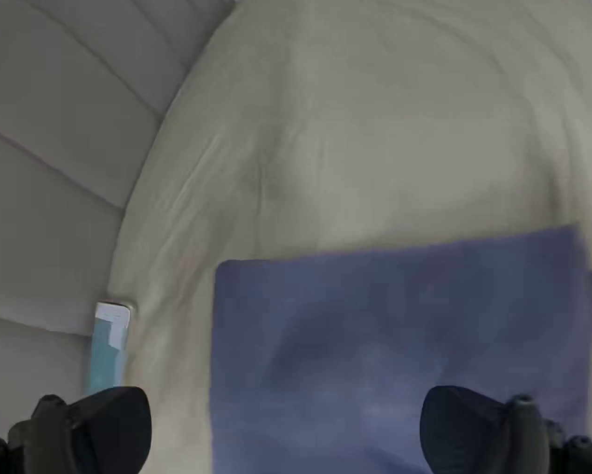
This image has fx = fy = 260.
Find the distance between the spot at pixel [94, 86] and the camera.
Approximately 22.5 cm.
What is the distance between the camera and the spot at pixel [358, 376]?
About 11.9 cm from the camera.
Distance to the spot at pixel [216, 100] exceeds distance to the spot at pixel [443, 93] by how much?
The gap is 10.8 cm.
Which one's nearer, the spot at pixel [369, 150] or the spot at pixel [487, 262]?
The nearer one is the spot at pixel [487, 262].
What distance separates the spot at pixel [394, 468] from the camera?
Roughly 9.3 cm from the viewpoint.
